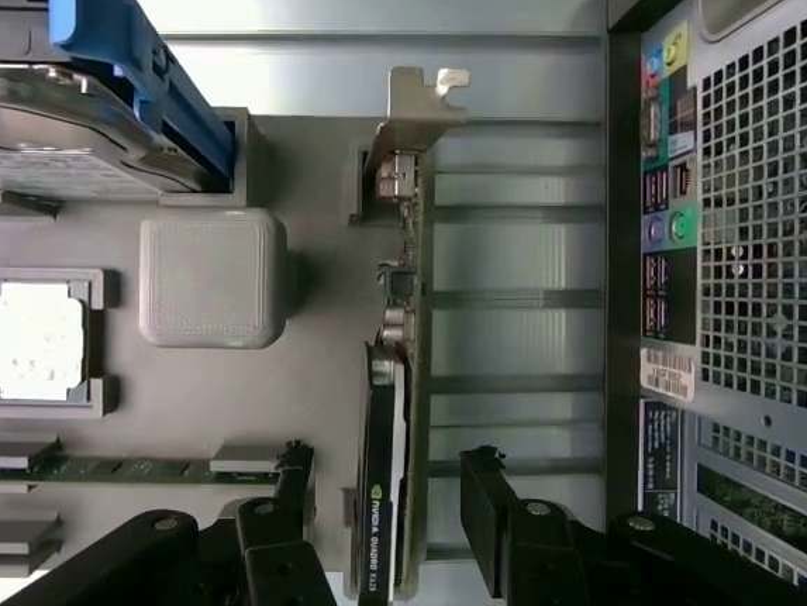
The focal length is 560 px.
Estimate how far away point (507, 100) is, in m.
0.256
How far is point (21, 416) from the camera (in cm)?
24.0
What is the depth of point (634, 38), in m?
0.239
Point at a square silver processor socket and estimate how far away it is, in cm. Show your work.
Position in the image: (41, 314)
Edges: (43, 269), (43, 417)
Apparent size = 417 − 269 = 148 px
Physical size ≈ 6.4 cm
Distance = focal length × physical size / apparent size = 560 × 6.4 / 148 = 24.2 cm
